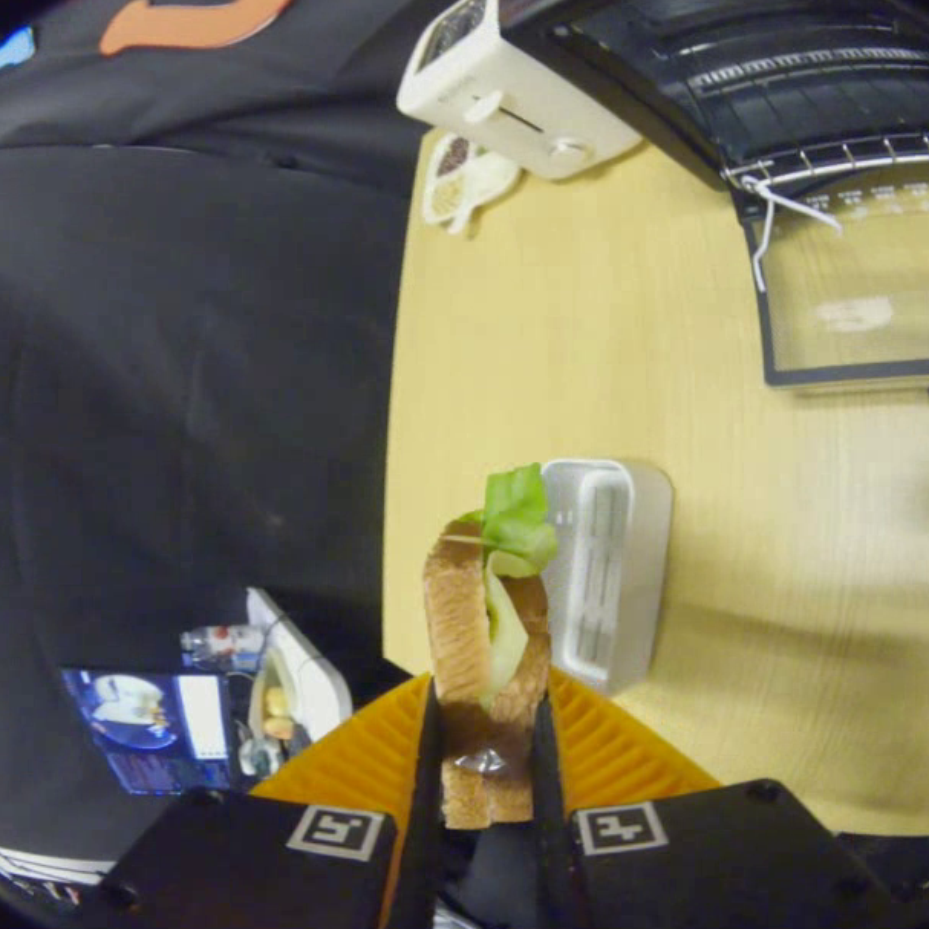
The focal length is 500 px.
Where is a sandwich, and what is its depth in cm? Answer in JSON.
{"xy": [492, 671], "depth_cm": 12.4}
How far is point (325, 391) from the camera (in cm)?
80.9
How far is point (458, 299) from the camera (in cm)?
46.0
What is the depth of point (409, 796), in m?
0.082
